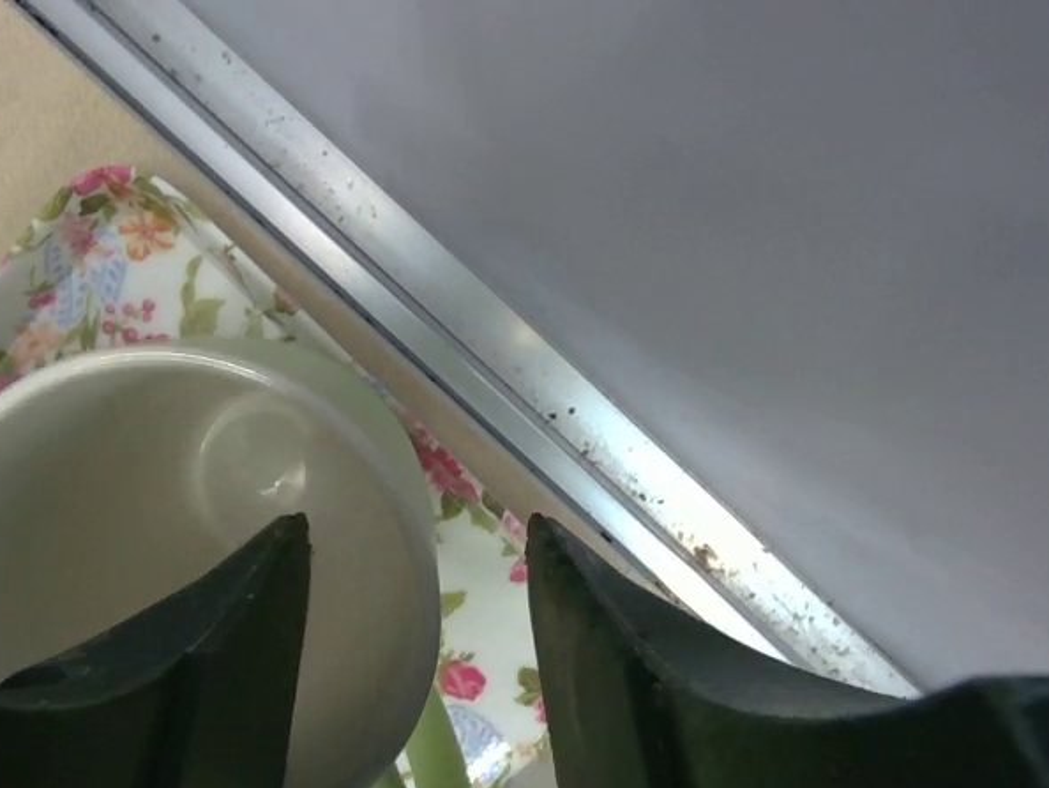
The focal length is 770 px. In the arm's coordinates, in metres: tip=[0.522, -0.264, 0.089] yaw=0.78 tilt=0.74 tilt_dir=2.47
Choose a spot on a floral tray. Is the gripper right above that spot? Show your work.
Floral tray: at (122, 272)
Where the gripper would land: (444, 510)
Error right in the picture: about -0.088 m
Error up in the picture: about 0.066 m
Picture right, in the arm's axes = (cos(yaw), sin(yaw)) = (cos(0.78), sin(0.78)) = (0.711, 0.703)
Picture up, in the arm's axes = (-sin(yaw), cos(yaw)) = (-0.703, 0.711)
Move = error right * picture right + error up * picture up = -0.088 * (0.711, 0.703) + 0.066 * (-0.703, 0.711) = (-0.109, -0.015) m
Target = tip + move = (0.522, -0.264) + (-0.109, -0.015) = (0.413, -0.279) m
Distance to move = sqrt((-0.109)^2 + (-0.015)^2) = 0.110 m
Lined up (within 0.02 m)? 0.110 >= 0.02, so no
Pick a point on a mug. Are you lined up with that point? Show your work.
Mug: at (122, 502)
Where the gripper would land: (444, 510)
Error right in the picture: about -0.067 m
Error up in the picture: about 0.010 m
Picture right, in the arm's axes = (cos(yaw), sin(yaw)) = (cos(0.78), sin(0.78)) = (0.711, 0.703)
Picture up, in the arm's axes = (-sin(yaw), cos(yaw)) = (-0.703, 0.711)
Move = error right * picture right + error up * picture up = -0.067 * (0.711, 0.703) + 0.010 * (-0.703, 0.711) = (-0.055, -0.040) m
Target = tip + move = (0.522, -0.264) + (-0.055, -0.040) = (0.467, -0.304) m
Distance to move = sqrt((-0.055)^2 + (-0.040)^2) = 0.068 m
Lined up (within 0.02 m)? 0.068 >= 0.02, so no
